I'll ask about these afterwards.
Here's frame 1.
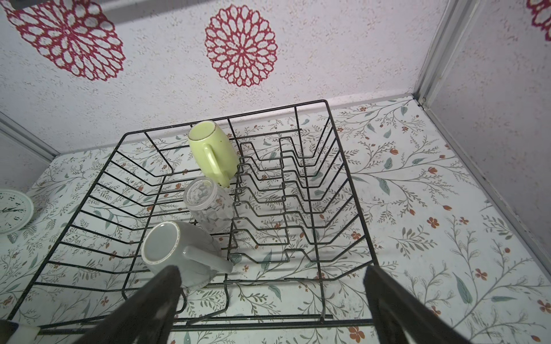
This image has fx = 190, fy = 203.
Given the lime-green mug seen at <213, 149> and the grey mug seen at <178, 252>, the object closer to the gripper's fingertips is the grey mug.
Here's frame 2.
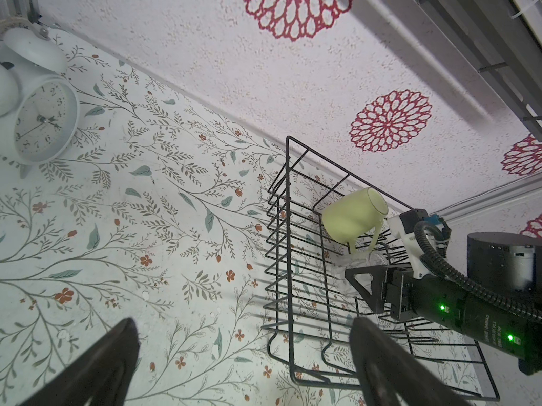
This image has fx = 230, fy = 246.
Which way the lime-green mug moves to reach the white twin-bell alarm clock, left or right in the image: left.
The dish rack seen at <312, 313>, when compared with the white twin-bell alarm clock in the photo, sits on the right.
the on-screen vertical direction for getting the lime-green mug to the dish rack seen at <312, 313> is down
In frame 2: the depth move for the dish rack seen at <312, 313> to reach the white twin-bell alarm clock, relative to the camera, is closer
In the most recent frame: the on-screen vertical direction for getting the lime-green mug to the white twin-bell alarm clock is up
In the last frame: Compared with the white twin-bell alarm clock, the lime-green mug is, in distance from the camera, farther.
